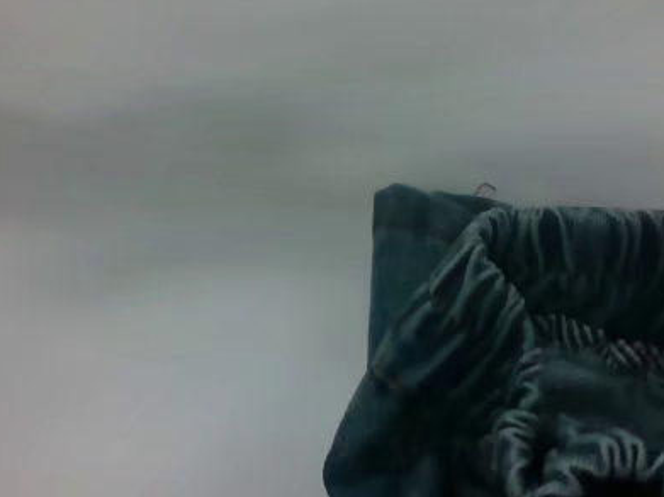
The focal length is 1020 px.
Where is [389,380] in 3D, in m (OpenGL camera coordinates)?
(0.014, -0.033, -0.254)

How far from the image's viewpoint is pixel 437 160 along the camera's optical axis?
0.39 metres

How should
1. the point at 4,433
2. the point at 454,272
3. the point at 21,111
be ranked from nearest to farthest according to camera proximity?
the point at 454,272, the point at 4,433, the point at 21,111

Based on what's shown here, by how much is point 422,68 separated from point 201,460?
0.18 meters

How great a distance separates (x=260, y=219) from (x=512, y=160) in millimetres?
96

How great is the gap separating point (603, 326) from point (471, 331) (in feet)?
0.17

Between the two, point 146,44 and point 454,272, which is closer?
point 454,272

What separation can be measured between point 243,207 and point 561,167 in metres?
0.12

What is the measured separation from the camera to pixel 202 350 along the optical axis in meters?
0.35

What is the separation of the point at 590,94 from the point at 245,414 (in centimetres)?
18.2

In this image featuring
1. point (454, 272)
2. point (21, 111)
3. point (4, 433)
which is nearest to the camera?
point (454, 272)

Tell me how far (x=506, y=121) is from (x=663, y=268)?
139 millimetres

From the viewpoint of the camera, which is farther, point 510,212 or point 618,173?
point 618,173

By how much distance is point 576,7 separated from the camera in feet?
1.41

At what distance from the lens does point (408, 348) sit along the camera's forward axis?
0.25m

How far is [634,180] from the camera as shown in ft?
1.21

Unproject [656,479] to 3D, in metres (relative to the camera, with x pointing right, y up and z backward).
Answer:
(0.068, -0.048, -0.215)

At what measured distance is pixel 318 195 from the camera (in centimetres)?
38.5

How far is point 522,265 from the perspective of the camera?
0.869 ft

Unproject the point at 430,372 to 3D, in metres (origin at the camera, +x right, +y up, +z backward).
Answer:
(0.024, -0.030, -0.250)

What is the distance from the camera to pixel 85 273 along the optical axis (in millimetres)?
379

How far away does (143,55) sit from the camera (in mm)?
451

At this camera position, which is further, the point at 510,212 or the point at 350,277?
the point at 350,277
